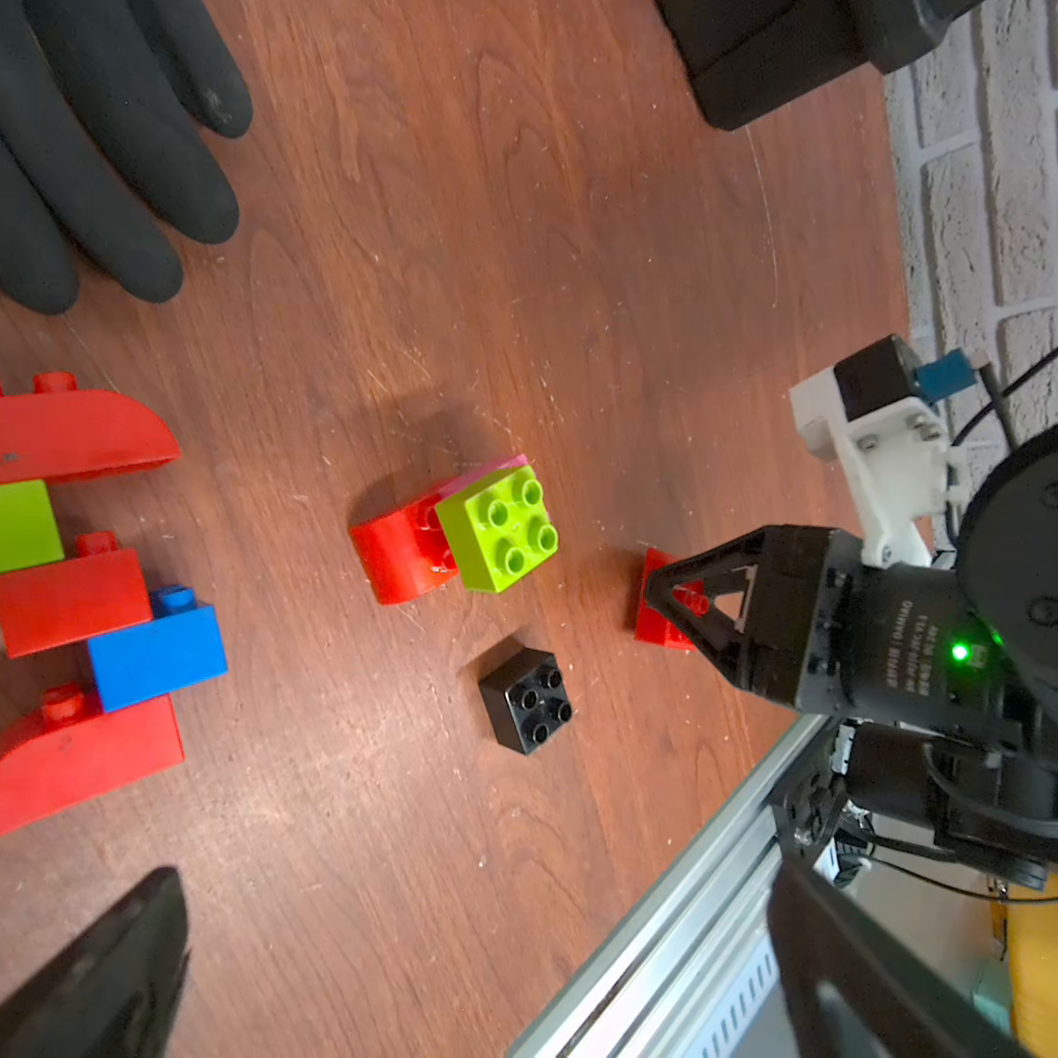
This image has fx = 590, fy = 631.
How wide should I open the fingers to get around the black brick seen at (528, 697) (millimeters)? 36
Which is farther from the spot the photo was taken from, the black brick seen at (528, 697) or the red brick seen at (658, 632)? red brick
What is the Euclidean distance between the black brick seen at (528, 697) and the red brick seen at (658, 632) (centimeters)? 10.3
